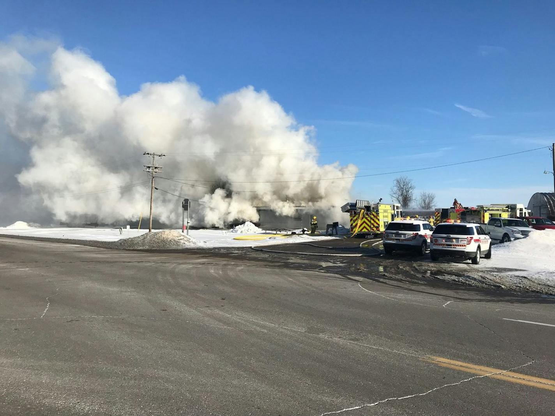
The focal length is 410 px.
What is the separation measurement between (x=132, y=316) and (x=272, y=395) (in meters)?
3.76

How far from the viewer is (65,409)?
137 inches

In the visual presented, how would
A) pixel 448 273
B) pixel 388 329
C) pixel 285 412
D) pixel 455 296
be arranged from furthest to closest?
pixel 448 273 → pixel 455 296 → pixel 388 329 → pixel 285 412

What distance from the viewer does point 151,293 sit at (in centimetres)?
891

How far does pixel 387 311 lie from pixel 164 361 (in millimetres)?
4285

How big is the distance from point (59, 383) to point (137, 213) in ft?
188

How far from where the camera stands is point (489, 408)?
141 inches

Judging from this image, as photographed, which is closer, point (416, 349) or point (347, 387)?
point (347, 387)

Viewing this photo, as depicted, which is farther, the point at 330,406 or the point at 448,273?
the point at 448,273

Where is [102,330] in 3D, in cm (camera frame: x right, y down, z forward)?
(-250, 175, 588)

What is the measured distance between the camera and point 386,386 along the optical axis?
157 inches

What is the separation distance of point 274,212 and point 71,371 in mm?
51443

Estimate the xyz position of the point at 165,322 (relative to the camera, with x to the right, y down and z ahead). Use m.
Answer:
(-1.72, 1.77, 6.37)

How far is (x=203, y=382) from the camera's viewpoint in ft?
13.3

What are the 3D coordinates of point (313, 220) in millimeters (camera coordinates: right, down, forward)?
(3487, 1212, 39469)

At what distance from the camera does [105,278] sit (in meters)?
11.0

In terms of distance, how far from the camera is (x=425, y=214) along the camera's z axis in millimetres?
63000

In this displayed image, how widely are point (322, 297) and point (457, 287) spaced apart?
13.9 ft

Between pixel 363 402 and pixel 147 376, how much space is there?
2.16 meters

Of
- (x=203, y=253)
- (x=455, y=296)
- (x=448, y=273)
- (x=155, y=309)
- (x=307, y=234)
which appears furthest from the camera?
(x=307, y=234)

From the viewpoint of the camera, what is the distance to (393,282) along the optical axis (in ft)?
36.9

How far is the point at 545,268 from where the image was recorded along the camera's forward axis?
42.8 ft

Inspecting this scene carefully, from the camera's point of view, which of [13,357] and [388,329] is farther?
[388,329]
